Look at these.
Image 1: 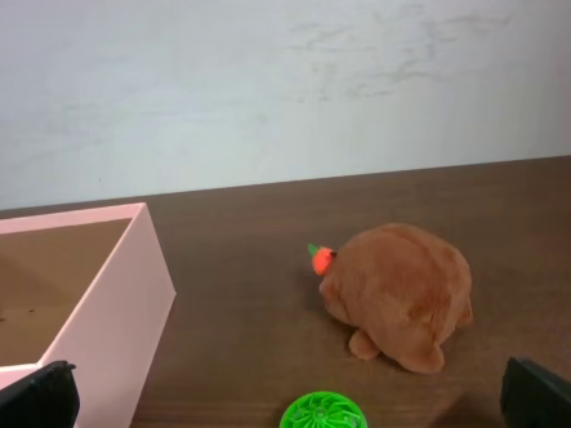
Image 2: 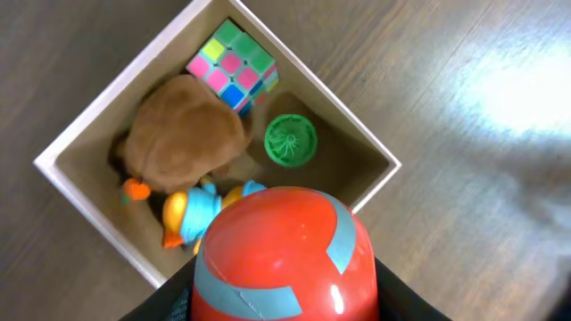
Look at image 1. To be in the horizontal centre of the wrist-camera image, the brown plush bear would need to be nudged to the left.
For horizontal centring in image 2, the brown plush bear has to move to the right.
